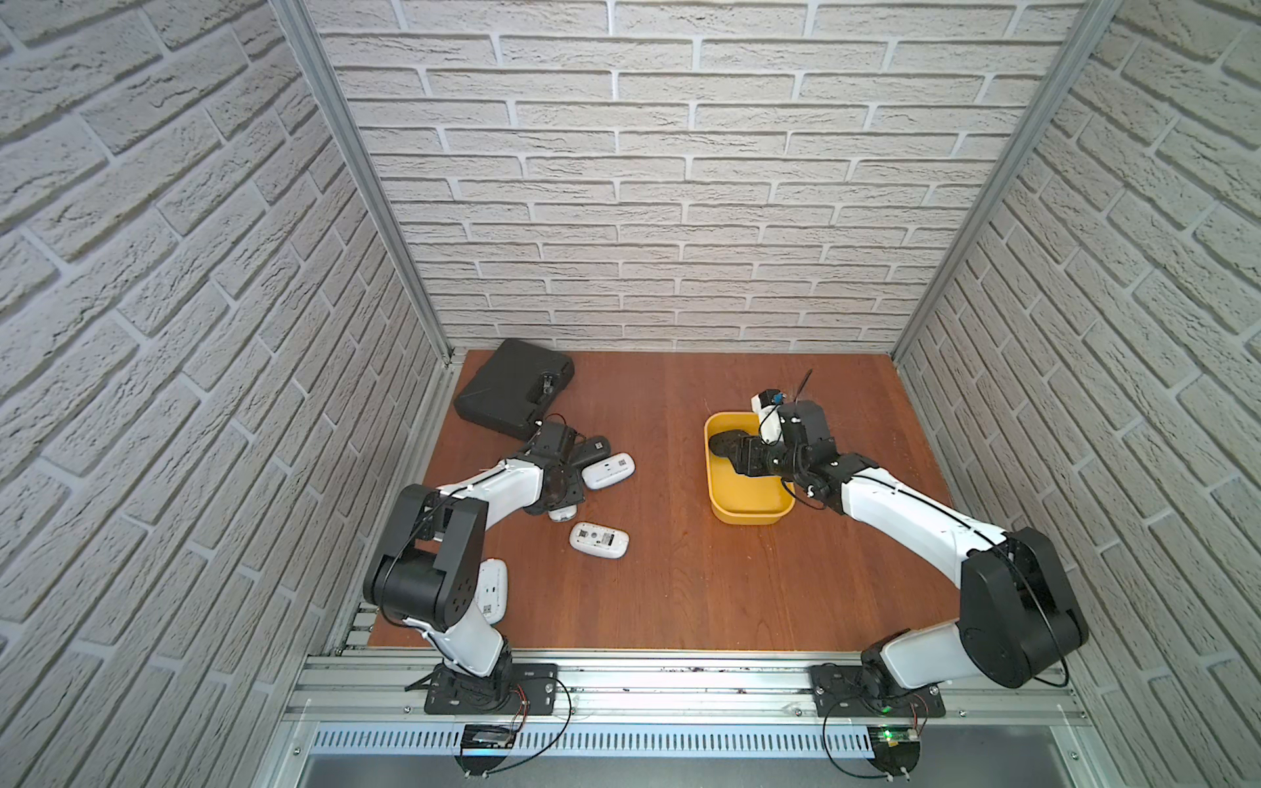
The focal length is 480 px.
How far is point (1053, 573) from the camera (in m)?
0.453
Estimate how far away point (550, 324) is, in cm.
120.2
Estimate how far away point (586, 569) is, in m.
0.882
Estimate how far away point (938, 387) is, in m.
1.103
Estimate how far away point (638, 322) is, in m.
1.198
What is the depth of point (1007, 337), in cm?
89.1
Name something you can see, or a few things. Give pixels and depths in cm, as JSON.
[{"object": "aluminium base rail", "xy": [680, 705], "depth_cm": 76.5}, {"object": "black carrying case", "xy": [509, 393], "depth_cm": 107.0}]
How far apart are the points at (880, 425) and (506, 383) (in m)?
0.868
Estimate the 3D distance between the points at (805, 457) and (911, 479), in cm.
47.2
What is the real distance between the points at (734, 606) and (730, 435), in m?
0.352
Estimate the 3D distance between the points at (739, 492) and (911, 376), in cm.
62.3
